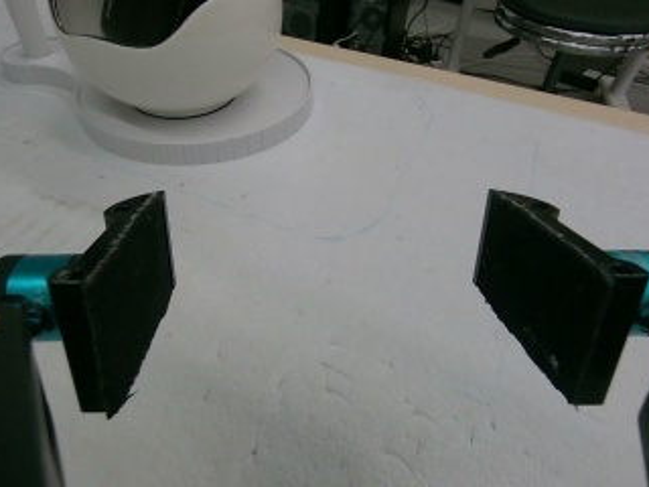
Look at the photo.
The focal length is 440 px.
<question>What's the distance to the bowl at (163, 61) from the camera position?</question>
<answer>22.3 cm.</answer>
<question>Estimate the distance between the camera and the spot at (374, 35).</question>
<answer>160.7 cm.</answer>
<question>How far does the spot at (130, 141) lie from the point of view of this shot?</question>
<answer>25.8 cm.</answer>
<question>Camera-to-spot at (1, 287) range?</question>
<answer>7.7 cm.</answer>
<question>From where this photo was taken, how far away is the spot at (398, 47)?</question>
<answer>176.5 cm.</answer>
<question>Check which of the spot at (120, 153) and the spot at (258, 439) is farther from the camera.</question>
<answer>The spot at (120, 153).</answer>
<question>What distance is the spot at (587, 427) from the camera at?</question>
<answer>16.9 cm.</answer>
